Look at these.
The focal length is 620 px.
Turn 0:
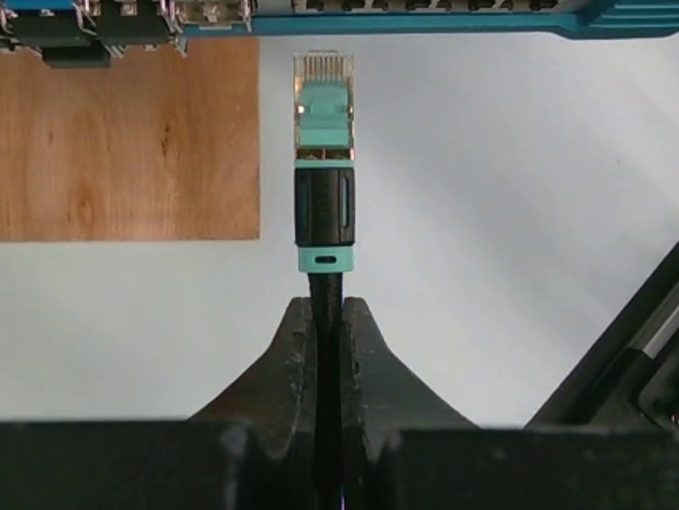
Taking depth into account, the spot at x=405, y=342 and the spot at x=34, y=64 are 29.8 cm apart.
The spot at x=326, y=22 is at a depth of 13.7 cm.
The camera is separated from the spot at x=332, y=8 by 13.2 cm.
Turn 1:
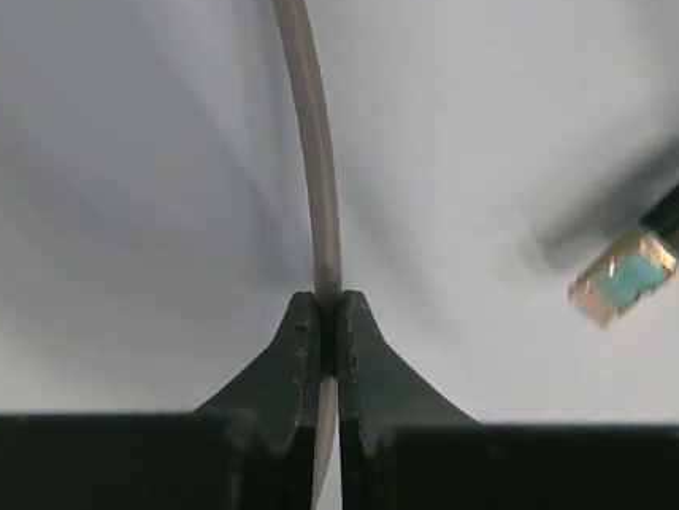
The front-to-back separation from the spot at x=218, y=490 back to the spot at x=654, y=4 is 8.1 cm.
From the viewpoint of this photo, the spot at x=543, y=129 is 12.9 cm away.
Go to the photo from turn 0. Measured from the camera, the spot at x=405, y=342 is 41.9 cm away.
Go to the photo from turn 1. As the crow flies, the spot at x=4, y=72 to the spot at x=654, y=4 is 12.9 cm.
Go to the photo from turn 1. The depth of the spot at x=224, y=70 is 12.3 cm.
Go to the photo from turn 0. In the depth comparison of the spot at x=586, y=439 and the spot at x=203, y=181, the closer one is the spot at x=586, y=439.
